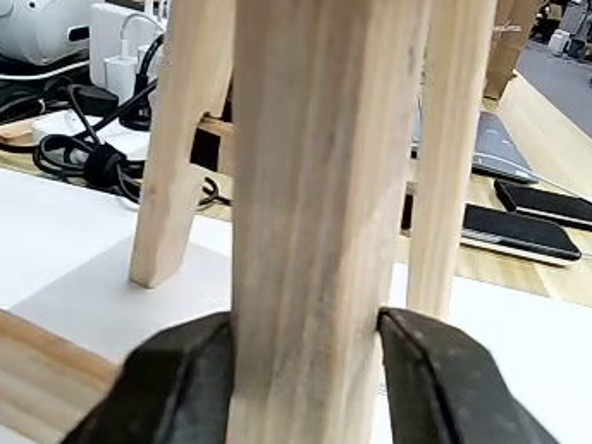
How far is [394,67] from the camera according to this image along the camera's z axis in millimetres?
90

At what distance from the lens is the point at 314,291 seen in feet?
0.29

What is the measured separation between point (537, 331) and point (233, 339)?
1.142 ft

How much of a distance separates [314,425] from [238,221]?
41 mm

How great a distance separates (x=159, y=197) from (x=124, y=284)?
2.58 inches

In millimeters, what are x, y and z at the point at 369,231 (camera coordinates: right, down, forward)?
(13, 2, 93)

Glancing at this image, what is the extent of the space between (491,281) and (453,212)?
0.26 meters

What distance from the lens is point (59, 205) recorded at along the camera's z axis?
0.40 meters

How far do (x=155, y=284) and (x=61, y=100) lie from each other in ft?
1.06

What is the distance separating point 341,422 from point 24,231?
32.4 centimetres

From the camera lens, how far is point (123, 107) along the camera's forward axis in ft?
1.63

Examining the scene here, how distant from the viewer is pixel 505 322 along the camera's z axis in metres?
0.38

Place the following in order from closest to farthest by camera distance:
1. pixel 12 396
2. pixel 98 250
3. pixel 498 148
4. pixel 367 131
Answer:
pixel 367 131
pixel 12 396
pixel 98 250
pixel 498 148

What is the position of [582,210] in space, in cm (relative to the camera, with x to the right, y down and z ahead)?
(34.6, -1.3, 63.1)

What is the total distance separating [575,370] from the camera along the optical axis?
1.133 feet

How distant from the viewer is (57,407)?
12.0 cm

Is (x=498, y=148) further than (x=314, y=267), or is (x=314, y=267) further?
(x=498, y=148)

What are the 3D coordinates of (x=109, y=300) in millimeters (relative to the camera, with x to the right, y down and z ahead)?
(-112, 47, 313)

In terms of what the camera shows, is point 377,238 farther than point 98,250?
No

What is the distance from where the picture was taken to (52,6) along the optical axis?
1.817 ft

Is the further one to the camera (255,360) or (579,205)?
(579,205)

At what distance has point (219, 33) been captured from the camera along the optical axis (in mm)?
272

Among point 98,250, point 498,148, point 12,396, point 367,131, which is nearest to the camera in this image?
point 367,131
